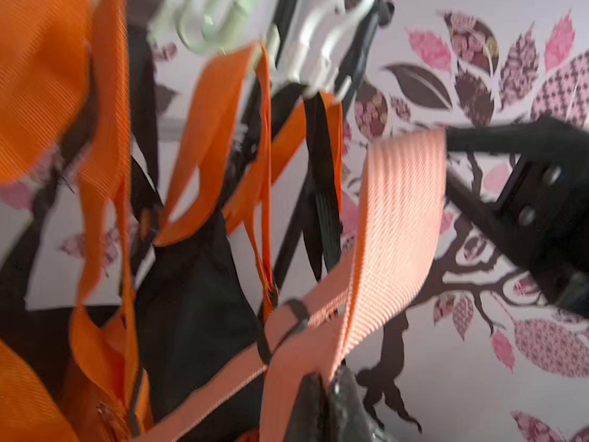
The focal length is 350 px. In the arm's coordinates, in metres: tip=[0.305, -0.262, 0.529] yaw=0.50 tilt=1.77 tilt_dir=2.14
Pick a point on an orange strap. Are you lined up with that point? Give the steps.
Orange strap: pixel (18, 17)
Where the gripper would land, going straight down: (319, 394)
Gap right in the picture ≈ -0.140 m
Gap up in the picture ≈ 0.066 m
Picture right, in the arm's axes = (cos(yaw), sin(yaw)) = (cos(0.50), sin(0.50)) = (0.878, 0.479)
Picture up, in the arm's axes = (-sin(yaw), cos(yaw)) = (-0.479, 0.878)
Move = gap right · picture right + gap up · picture up = -0.140 · (0.878, 0.479) + 0.066 · (-0.479, 0.878) = (-0.155, -0.009) m
New position = tip + move = (0.305, -0.262) + (-0.155, -0.009) = (0.150, -0.271) m
Distance to move = √((-0.155)² + (-0.009)²) = 0.155 m
Lined up (within 0.02 m)? 0.155 ≥ 0.02, so no
